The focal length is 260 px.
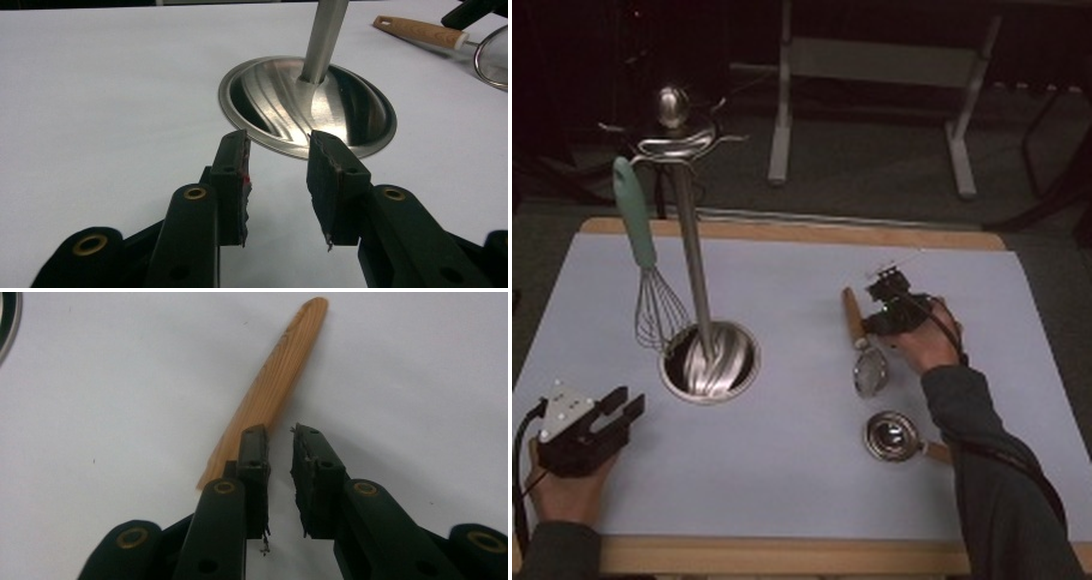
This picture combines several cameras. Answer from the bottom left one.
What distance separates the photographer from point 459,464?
0.132 m

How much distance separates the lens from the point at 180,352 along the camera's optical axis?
0.490 ft

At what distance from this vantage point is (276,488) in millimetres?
132

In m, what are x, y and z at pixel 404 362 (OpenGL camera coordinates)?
(0.084, 0.041, -0.144)

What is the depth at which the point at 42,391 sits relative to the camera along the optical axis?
0.147 m

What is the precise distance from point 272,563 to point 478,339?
0.166 m

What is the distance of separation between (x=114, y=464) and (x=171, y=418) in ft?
0.126

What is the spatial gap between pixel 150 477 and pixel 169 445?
0.019 m

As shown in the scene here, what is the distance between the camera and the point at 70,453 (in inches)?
5.47

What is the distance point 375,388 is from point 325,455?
3.23 inches

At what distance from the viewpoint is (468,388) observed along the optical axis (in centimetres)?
13.9

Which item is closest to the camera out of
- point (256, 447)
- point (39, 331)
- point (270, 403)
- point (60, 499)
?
point (256, 447)

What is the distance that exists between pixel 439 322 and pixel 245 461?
0.149 m

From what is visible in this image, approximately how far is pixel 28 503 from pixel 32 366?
0.078m

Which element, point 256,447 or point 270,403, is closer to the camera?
point 256,447

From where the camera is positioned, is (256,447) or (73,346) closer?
(256,447)

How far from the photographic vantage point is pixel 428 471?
0.131m

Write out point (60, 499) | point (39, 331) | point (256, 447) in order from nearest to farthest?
point (256, 447), point (60, 499), point (39, 331)

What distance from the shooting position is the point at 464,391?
139 millimetres

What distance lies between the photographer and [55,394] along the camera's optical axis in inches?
5.76

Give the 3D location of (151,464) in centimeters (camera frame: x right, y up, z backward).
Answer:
(-5.4, -1.5, -13.7)

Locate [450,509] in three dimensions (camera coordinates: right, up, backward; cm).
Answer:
(9.7, -3.7, -12.7)

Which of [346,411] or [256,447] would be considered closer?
[256,447]
